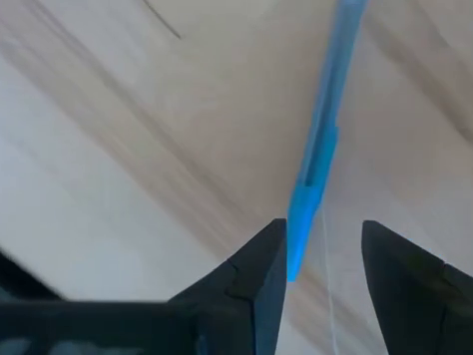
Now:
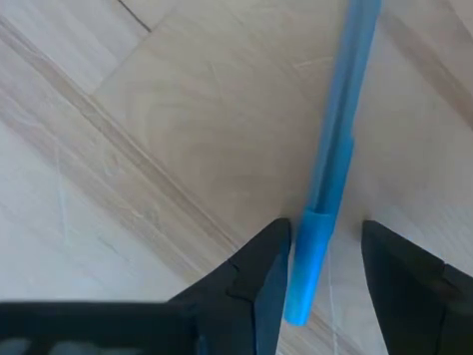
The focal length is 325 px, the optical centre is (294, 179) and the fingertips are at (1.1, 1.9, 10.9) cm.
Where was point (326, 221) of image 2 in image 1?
[315, 192]
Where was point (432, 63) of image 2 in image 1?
[412, 63]
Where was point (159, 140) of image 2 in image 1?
[183, 125]
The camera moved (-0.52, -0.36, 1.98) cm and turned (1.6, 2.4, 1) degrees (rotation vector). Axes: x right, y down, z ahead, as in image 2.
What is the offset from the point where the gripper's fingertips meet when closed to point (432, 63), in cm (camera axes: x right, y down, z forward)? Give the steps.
In image 1: (412, 63)
Lens distortion: small
With the camera's turn undone = (412, 63) rotated by (-1.6, -2.4, -1) degrees = (394, 73)
Disparity in x = 394 − 432 = -38 px
Pixels from centre = 394 − 294 = 100 px
Depth = (focal length × move right − pixels from centre × move ahead) / disparity = (325 × (-0.52) − 100 × 1.98) / (-38) = (-169 − 198) / (-38) = -367 / (-38) = 9.7 cm
Right of the camera = (x − centre x) × depth / focal length = (432 − 294) × 9.7 / 325 = 4.1 cm
Down from the camera = (y − centre y) × depth / focal length = (63 − 179) × 9.7 / 325 = -3.5 cm
Offset = (right, down, depth) − fingertips = (4.1, -3.5, 9.7) − (1.1, 1.9, 10.9) = (3.0, -5.4, -1.2) cm
Between the fingers? no
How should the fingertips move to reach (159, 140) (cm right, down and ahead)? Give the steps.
In image 1: (183, 125)
Lens distortion: small
With the camera's turn undone = (183, 125) rotated by (-1.6, -2.4, -1) degrees = (167, 136)
Disparity in x = 167 − 159 = 8 px, too small to triangulate
Depth by eye ≈ 9.8 cm
Right of the camera = (x − centre x) × depth / focal length = (159 − 294) × 9.8 / 325 = -4.1 cm
Down from the camera = (y − centre y) × depth / focal length = (140 − 179) × 9.8 / 325 = -1.2 cm
Offset = (right, down, depth) − fingertips = (-4.1, -1.2, 9.8) − (1.1, 1.9, 10.9) = (-5.2, -3.1, -1.1) cm
Between the fingers? no
